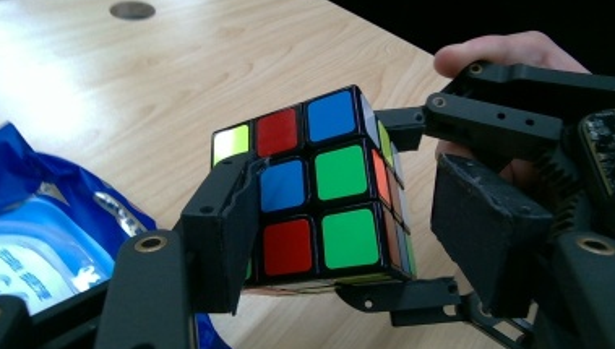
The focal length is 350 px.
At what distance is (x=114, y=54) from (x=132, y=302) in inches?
14.33

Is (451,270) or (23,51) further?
(23,51)

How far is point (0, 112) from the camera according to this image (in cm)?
27.4

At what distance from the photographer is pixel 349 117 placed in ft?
0.406

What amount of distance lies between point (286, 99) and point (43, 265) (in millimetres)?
236

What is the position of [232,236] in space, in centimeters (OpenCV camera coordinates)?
(-1.7, 1.4, 8.1)

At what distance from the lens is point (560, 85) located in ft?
0.452

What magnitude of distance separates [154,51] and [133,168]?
0.533 ft

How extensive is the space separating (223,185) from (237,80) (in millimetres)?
286

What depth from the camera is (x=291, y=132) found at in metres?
0.129

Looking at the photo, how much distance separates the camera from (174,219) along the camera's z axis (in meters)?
0.237

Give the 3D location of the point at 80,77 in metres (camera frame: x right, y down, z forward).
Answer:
(-0.205, -0.088, 0.317)

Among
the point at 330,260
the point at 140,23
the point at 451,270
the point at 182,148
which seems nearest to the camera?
the point at 330,260

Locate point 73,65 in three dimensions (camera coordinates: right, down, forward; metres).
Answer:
(-0.217, -0.101, 0.328)

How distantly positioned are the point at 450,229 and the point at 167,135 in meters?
0.252

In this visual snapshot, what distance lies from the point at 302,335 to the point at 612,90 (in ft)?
0.607

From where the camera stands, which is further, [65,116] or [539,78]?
[65,116]

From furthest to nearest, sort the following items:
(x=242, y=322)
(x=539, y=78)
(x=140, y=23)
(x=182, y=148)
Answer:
(x=140, y=23)
(x=182, y=148)
(x=242, y=322)
(x=539, y=78)

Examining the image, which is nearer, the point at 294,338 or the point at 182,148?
the point at 294,338

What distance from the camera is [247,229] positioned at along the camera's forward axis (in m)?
0.093

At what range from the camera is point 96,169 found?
25.4 cm

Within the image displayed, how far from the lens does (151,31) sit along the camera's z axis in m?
0.387

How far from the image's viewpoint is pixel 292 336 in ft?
0.656
